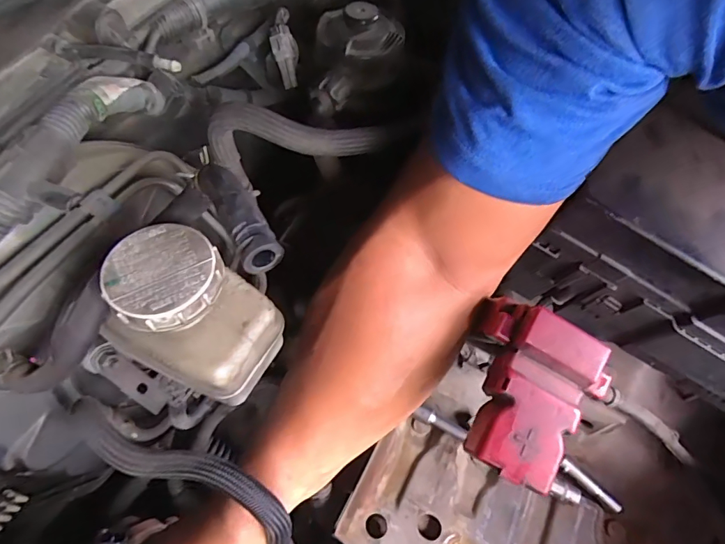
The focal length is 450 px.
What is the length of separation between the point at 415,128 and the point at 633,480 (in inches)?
15.32

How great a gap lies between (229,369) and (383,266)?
0.109 metres

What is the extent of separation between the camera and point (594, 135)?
206mm

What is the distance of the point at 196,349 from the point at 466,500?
0.313 meters

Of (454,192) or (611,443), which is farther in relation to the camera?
(611,443)

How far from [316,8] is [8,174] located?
29.6 cm

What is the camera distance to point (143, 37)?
0.322 meters

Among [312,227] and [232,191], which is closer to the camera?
[232,191]

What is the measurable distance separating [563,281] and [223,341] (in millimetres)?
243

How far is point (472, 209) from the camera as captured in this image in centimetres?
24.7

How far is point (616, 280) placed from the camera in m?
0.307

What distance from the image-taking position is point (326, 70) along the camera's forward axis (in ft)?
1.123

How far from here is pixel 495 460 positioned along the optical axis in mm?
251

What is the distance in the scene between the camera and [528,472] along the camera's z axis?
0.249 m

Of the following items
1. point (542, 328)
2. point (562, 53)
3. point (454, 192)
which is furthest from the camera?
point (542, 328)

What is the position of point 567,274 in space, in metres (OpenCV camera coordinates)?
(0.148, 0.002, 0.323)

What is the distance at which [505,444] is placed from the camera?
253mm

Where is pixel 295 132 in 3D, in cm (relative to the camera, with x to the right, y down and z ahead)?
(-4.2, -8.8, 28.4)

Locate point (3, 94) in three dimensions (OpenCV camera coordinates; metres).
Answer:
(-0.203, -0.100, 0.253)

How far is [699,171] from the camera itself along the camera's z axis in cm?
30.7

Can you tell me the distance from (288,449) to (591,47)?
27.7 centimetres

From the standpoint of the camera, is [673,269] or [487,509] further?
[487,509]

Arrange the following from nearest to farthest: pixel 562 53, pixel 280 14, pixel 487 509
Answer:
pixel 562 53
pixel 280 14
pixel 487 509
